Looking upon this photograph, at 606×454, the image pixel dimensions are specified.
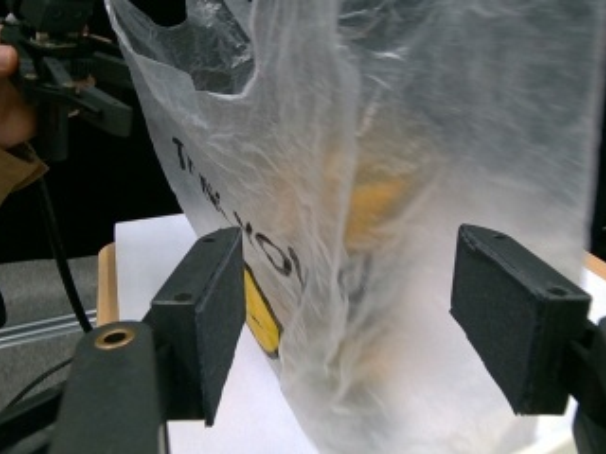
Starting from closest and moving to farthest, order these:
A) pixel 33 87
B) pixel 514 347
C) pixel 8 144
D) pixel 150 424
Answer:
pixel 150 424, pixel 514 347, pixel 33 87, pixel 8 144

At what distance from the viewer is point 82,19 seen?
0.324 m

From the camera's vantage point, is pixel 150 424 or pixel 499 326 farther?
pixel 499 326

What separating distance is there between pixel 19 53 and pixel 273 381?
313 millimetres

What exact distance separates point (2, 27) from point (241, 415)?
34.3 cm

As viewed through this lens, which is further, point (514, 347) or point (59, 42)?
point (59, 42)

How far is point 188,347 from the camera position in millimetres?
70

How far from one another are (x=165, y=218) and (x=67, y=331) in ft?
3.233

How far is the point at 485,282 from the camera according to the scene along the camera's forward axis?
85 millimetres

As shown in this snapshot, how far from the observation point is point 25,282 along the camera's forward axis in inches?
56.95

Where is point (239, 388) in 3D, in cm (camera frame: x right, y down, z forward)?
(-5.0, 12.8, 32.6)

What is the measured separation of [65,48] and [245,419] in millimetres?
310

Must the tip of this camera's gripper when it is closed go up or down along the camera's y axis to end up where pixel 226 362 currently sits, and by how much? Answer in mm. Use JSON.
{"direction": "down", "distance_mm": 21}

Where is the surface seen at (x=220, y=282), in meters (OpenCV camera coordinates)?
(-0.016, 0.011, 0.080)

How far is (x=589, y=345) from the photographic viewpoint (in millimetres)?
68

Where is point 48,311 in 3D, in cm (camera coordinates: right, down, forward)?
(-81.4, 27.0, 133.5)

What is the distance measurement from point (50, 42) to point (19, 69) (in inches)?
1.25

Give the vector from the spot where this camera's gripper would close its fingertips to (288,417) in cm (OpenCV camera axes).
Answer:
(-2.3, 13.5, 19.4)

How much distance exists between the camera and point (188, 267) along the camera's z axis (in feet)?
0.269

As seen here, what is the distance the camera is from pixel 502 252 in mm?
85

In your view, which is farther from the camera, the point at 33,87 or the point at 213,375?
the point at 33,87

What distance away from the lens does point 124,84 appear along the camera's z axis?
35.2cm

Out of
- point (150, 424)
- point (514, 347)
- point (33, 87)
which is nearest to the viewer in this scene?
point (150, 424)

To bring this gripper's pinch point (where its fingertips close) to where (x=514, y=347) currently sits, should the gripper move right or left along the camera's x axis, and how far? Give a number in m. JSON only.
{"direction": "right", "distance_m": 0.027}

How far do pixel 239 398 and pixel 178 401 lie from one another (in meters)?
0.267

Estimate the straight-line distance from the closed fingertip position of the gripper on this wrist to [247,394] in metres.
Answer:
0.250

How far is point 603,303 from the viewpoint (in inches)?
16.76
